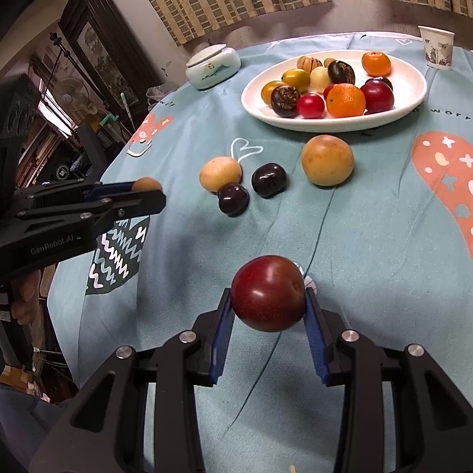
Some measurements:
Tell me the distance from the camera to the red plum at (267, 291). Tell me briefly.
About 3.9 inches.

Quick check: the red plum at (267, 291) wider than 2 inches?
No.

